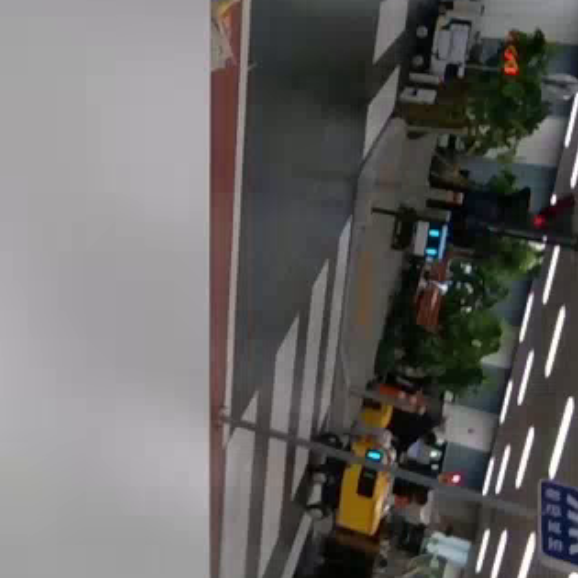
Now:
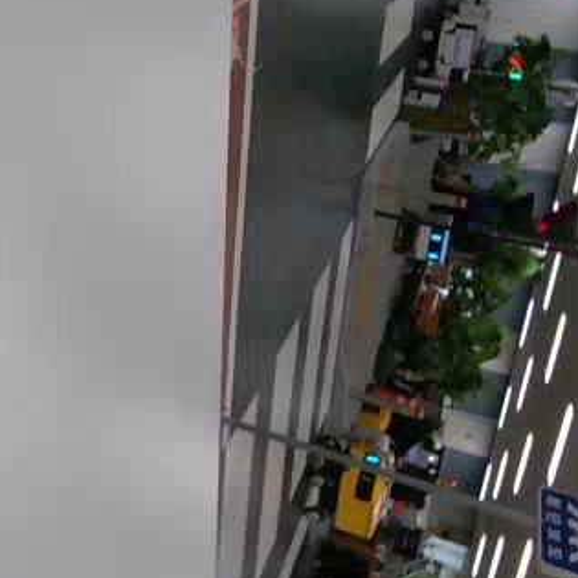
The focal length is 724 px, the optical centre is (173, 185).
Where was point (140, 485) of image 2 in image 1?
[128, 479]
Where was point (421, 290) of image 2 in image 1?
[420, 286]
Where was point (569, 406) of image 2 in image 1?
[570, 399]
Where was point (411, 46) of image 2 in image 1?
[406, 43]
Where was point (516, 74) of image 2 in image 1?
[511, 69]
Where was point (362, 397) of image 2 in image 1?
[363, 393]
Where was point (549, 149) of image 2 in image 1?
[545, 143]
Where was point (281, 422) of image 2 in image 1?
[282, 420]
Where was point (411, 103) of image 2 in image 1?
[407, 99]
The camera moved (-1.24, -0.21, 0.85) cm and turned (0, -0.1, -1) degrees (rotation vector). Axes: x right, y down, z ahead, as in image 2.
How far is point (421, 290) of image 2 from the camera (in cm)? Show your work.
Same point in image 1: (420, 286)
Lens distortion: small
Without the rotation = (420, 286) rotated by (0, 0.1, 1) degrees = (420, 290)
Parallax in x = 420 - 421 = -1 px, too small to triangulate
Estimated depth ≈ 1027.5 cm
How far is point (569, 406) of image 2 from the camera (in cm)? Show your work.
Same point in image 1: (570, 399)
Lens distortion: small
Without the rotation = (570, 399) rotated by (0, 0.1, 1) degrees = (568, 406)
Parallax in x = 568 - 569 = -1 px, too small to triangulate
Estimated depth ≈ 771.1 cm
